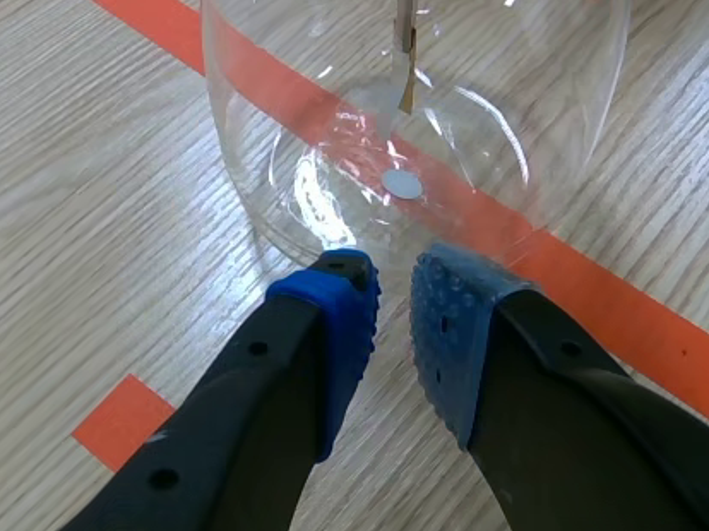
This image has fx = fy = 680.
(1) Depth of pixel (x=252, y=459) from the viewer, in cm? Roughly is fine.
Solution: The depth is 9 cm.
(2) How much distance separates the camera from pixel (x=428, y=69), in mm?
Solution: 240 mm, roughly.
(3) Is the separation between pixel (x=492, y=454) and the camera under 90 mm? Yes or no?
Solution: No.
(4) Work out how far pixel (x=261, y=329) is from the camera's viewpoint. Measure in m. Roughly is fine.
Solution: Approximately 0.11 m.
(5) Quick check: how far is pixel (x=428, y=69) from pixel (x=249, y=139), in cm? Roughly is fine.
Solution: 7 cm or so.
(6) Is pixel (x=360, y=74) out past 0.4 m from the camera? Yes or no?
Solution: No.
